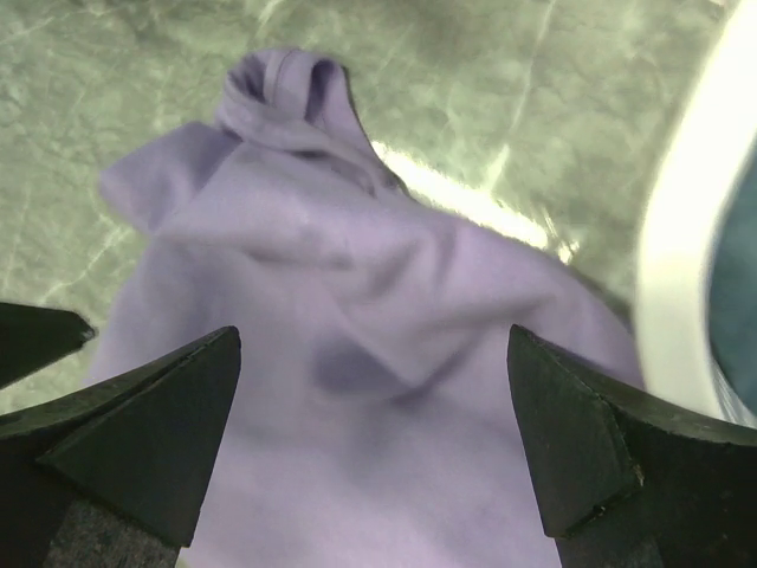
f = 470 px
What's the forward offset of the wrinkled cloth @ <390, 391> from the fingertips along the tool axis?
About 6 millimeters

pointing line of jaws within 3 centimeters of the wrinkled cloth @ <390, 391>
No

